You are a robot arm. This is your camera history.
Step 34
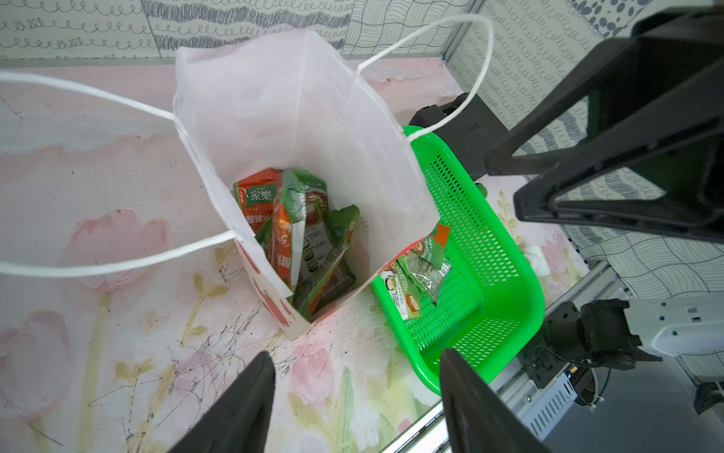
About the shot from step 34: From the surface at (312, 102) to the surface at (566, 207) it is 25.2 centimeters.
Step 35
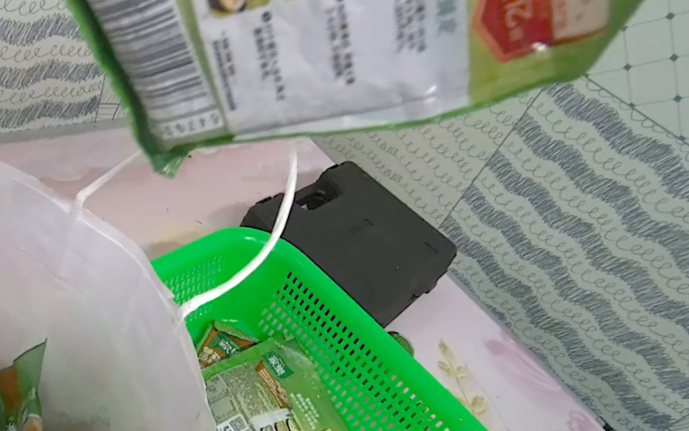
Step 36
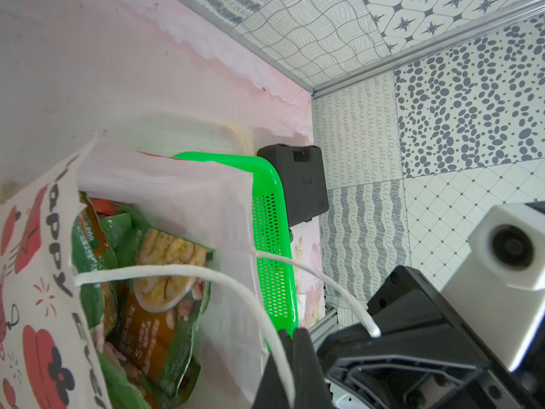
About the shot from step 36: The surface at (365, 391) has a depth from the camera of 13.7 centimeters.
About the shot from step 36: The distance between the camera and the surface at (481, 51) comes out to 60.7 centimeters.
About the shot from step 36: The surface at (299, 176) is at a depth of 63.6 centimeters.
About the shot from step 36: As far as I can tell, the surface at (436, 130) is 67.2 centimeters from the camera.
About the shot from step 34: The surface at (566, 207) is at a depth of 11.7 centimeters.
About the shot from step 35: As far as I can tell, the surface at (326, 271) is 64.3 centimeters from the camera.
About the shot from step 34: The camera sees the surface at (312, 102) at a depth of 28.4 centimeters.
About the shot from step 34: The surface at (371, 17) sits 63.9 centimeters from the camera.
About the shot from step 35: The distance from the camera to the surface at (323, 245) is 67.4 centimeters.
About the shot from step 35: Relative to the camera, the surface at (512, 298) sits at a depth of 91.7 centimeters.
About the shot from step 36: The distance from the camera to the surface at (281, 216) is 51.9 centimeters.
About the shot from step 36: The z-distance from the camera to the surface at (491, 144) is 59.0 centimeters.
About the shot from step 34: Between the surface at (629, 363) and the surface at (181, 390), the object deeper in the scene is the surface at (629, 363).
